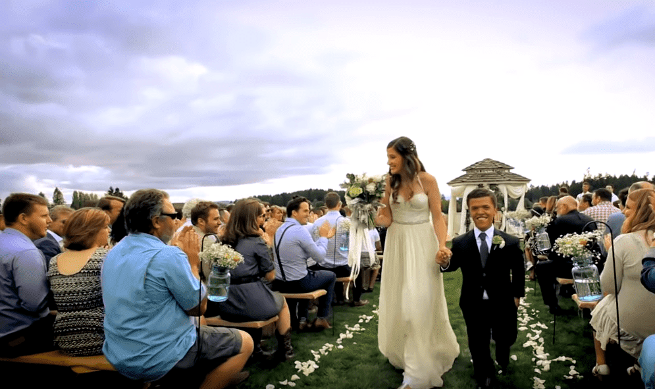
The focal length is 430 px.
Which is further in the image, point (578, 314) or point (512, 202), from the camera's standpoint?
point (512, 202)

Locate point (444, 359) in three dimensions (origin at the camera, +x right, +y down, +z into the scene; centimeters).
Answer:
(139, 195, 505)

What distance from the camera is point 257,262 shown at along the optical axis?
5492 mm

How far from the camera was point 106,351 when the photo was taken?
11.5 feet

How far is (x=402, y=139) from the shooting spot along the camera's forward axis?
15.6ft

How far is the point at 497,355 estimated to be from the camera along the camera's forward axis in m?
4.66

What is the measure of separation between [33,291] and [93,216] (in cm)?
97

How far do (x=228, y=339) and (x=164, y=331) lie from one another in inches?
27.4

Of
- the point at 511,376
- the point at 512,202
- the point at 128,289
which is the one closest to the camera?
the point at 128,289

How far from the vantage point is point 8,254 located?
414 cm

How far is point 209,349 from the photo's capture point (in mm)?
3795

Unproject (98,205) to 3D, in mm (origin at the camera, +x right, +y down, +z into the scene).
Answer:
(-3540, 173, 6594)

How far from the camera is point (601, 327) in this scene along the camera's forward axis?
4.61m

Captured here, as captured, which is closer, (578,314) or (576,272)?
(576,272)

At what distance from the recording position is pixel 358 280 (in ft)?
30.2

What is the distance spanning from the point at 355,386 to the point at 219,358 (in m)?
1.81

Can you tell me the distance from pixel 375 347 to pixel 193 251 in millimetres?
3578

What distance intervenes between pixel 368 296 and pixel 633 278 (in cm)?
647

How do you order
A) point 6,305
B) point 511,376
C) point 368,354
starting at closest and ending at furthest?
1. point 6,305
2. point 511,376
3. point 368,354

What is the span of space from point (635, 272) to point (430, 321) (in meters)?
2.04

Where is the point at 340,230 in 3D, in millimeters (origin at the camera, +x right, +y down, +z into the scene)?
(250, 723, 8523)

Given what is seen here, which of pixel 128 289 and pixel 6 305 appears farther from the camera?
pixel 6 305

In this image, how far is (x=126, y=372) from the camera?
3465 millimetres
